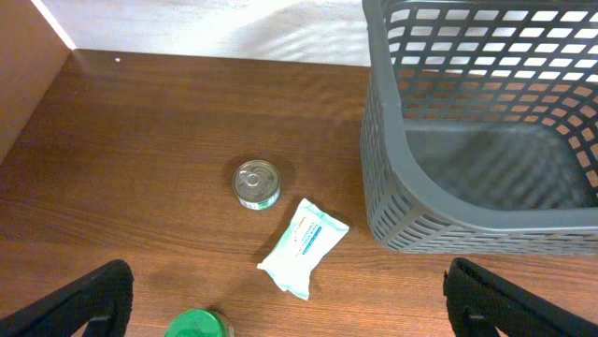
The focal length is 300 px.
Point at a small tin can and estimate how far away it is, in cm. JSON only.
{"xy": [256, 179], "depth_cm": 48.5}
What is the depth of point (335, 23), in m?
0.573
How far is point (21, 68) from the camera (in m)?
0.549
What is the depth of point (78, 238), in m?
0.469
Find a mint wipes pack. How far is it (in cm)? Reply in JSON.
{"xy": [314, 233], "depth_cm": 44.9}
